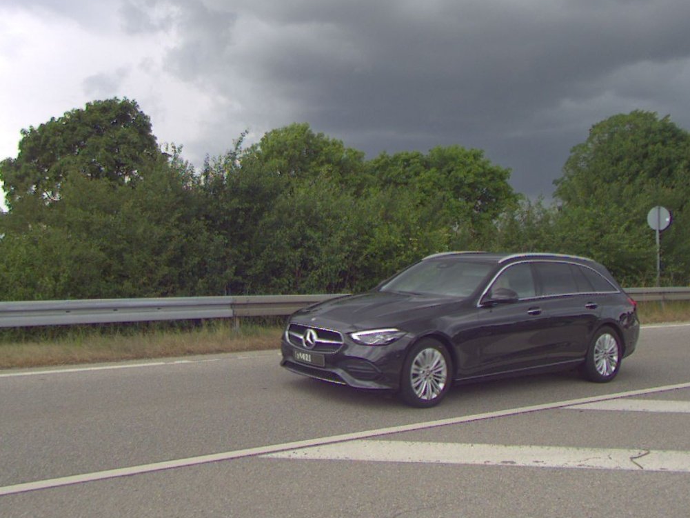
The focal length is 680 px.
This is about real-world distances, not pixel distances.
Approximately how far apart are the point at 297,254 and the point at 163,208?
296 cm

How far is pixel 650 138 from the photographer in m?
46.0

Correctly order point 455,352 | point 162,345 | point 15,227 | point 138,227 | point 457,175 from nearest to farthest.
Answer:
1. point 455,352
2. point 162,345
3. point 138,227
4. point 15,227
5. point 457,175

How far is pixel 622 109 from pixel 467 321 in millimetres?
58689

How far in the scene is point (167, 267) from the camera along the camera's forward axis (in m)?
11.4

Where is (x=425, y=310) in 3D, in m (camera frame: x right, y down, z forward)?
(0.82, 0.52, 7.32)

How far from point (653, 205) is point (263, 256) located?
38.1 feet

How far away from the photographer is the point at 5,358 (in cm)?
780

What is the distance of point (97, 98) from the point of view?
32574 millimetres

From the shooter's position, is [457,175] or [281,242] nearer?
[281,242]

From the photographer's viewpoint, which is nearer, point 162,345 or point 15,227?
point 162,345

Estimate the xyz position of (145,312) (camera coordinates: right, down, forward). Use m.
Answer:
(-2.85, 0.74, 9.40)

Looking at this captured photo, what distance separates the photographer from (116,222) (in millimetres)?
11544

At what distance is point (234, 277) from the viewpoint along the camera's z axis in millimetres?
12936

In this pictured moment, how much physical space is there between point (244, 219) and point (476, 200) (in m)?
36.2

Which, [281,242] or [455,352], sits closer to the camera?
[455,352]

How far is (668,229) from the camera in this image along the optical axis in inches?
828

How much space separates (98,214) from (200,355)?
3.57 metres

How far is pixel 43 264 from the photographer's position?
10494 mm

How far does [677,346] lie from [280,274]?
21.4 ft

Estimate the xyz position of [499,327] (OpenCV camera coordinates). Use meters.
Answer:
(1.58, 0.68, 7.41)

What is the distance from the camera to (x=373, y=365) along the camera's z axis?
27.4 feet

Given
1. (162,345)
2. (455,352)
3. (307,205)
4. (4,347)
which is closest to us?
(455,352)
